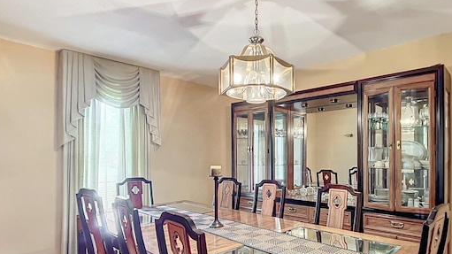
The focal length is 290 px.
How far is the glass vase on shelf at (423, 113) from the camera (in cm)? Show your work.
Opposite edges: (424, 103), (424, 125)
Physical size ≈ 20.4 cm
Size in pixels = 125 − 103 = 22 px
Depth = focal length × physical size / size in pixels = 290 × 20.4 / 22 = 268.9 cm
